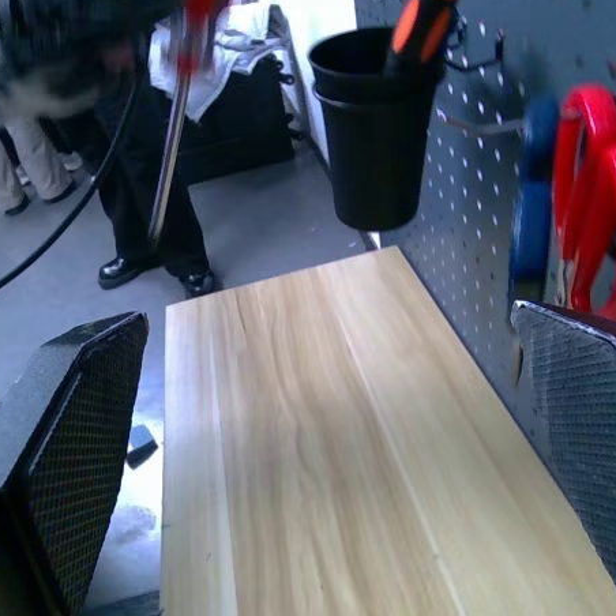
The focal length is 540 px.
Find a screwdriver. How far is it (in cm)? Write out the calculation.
Location: (428, 21)
Edge pixels: (403, 12), (451, 31)
Apparent span = √((451 - 403)² + (31 - 12)²) = 52 px
Physical span ≈ 2.8 cm
Distance from the camera = focal length · physical span / apparent span = 540 · 2.8 / 52 = 29.1 cm
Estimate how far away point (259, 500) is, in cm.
42.0
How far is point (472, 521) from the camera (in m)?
0.370
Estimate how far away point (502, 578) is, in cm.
33.7
